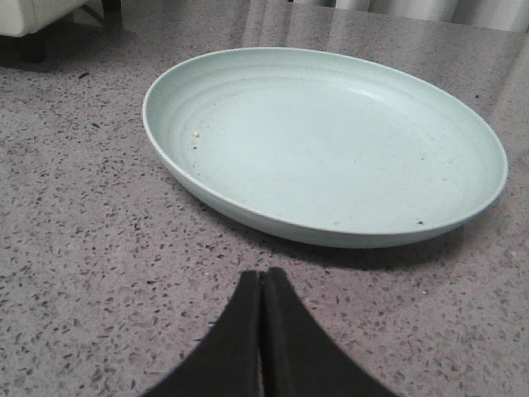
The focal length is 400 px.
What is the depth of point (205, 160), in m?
0.229
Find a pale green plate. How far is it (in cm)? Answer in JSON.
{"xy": [322, 141], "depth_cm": 25.9}
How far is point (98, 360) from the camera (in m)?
0.137
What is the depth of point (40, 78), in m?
0.289
